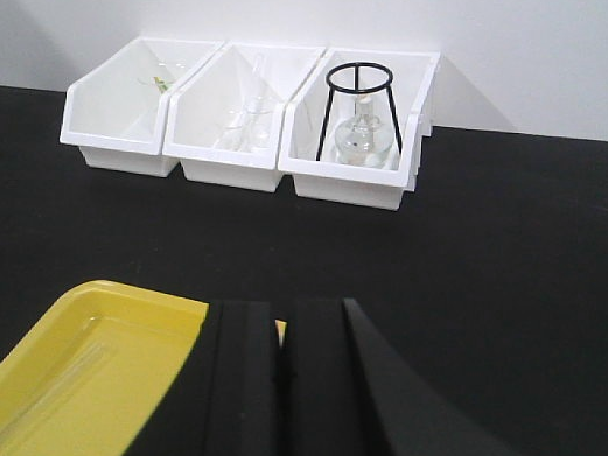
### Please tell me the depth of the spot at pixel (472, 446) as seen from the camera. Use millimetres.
74 millimeters

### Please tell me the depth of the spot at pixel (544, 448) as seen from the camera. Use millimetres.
463 millimeters

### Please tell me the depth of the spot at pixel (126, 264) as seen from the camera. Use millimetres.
650 millimeters

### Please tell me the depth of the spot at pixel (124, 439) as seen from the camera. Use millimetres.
483 millimeters

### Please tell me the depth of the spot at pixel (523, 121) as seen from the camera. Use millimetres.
795 millimeters

